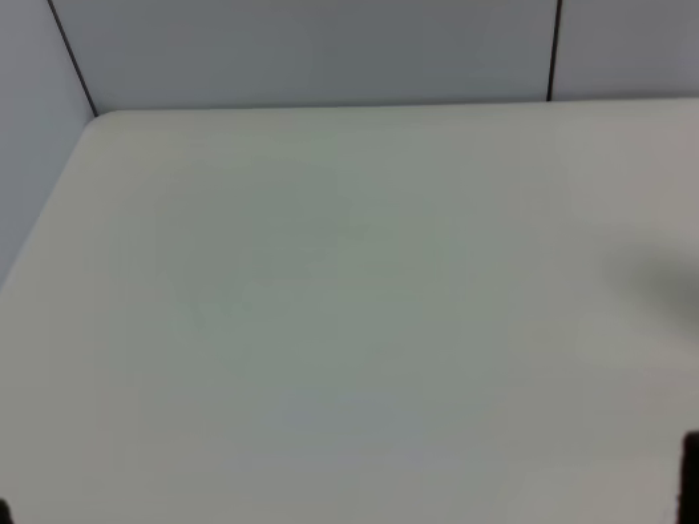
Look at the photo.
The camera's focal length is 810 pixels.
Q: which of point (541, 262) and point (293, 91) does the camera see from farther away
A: point (293, 91)
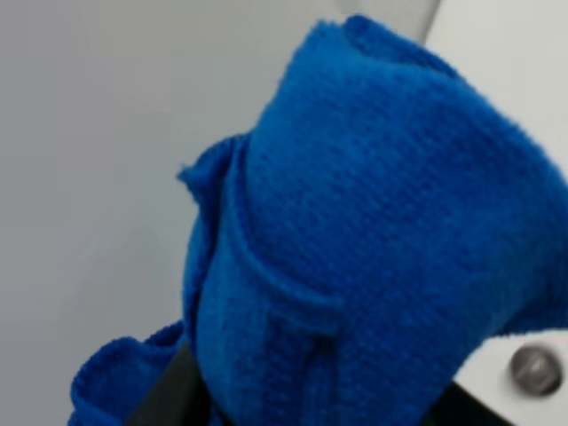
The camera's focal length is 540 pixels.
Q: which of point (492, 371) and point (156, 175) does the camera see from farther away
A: point (156, 175)
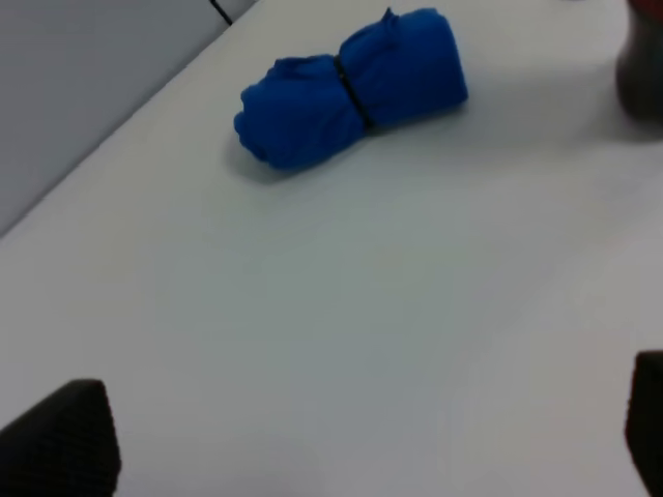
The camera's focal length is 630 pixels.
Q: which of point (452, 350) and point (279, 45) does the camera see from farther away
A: point (279, 45)
